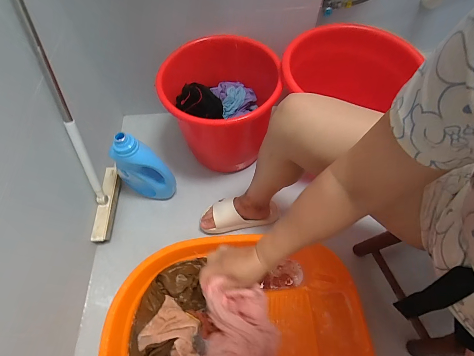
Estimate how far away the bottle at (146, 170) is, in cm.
76.8
